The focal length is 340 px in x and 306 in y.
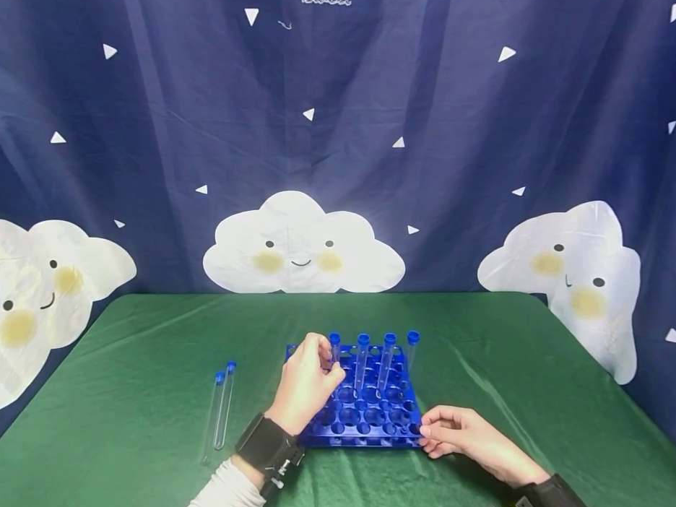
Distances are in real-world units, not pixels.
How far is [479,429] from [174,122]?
0.707m

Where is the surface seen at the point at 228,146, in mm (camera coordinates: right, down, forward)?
(-203, -220, 611)

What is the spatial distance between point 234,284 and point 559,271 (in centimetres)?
73.5

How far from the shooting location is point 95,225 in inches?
27.22

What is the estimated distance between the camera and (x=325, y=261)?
0.772 meters

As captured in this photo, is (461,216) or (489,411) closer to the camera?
(489,411)

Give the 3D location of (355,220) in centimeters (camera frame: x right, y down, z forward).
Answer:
(3.6, -7.8, 72.0)

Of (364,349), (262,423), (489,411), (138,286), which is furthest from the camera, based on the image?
(138,286)

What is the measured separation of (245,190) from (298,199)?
0.107 m

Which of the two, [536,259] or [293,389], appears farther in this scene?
[536,259]

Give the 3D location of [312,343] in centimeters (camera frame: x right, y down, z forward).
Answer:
(-3.5, 13.7, 46.3)

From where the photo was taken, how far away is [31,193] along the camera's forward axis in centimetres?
59.3

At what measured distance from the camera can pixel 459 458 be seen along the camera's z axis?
0.491 metres

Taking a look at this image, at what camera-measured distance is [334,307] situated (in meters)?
0.779

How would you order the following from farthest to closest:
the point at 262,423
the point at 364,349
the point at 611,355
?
1. the point at 611,355
2. the point at 364,349
3. the point at 262,423

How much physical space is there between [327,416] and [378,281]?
36.9 cm

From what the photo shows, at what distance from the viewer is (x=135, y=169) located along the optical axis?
0.621m

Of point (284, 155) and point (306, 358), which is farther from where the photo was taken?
point (284, 155)

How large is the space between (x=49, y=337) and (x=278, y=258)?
1.522 feet

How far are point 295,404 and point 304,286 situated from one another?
1.347ft

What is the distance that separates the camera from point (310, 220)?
71.3cm

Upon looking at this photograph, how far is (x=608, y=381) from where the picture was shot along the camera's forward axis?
24.32 inches

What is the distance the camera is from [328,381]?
45.1 centimetres
